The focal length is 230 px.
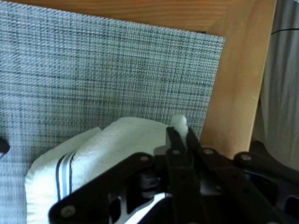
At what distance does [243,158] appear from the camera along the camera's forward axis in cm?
12.1

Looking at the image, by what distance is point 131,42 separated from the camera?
0.245 metres

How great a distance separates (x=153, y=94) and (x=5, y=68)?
0.160 m

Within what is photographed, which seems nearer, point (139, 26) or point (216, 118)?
point (139, 26)

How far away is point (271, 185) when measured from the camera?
0.371 ft

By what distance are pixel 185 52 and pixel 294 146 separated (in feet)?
1.400

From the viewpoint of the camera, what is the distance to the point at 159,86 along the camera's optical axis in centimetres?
26.8

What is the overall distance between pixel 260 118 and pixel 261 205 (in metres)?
0.621

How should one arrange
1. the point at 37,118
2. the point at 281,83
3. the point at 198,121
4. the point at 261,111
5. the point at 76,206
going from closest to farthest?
the point at 76,206, the point at 37,118, the point at 198,121, the point at 281,83, the point at 261,111

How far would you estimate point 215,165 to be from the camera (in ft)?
0.368

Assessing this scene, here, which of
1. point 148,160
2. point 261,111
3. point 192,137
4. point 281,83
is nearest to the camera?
point 148,160

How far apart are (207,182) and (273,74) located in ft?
1.778

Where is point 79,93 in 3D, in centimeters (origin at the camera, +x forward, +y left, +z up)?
(25.1, 7.8, 2.1)

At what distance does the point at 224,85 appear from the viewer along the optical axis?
282 mm

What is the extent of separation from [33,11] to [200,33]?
174 mm

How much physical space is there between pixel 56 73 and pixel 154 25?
117 mm

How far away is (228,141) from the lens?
31.1cm

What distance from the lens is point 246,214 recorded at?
0.256 ft

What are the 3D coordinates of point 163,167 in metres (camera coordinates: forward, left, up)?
(0.122, -0.007, -0.030)

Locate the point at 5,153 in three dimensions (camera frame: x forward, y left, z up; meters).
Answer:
(0.256, 0.166, -0.048)

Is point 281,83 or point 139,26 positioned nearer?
point 139,26

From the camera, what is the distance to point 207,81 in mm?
277

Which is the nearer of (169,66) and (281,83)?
(169,66)
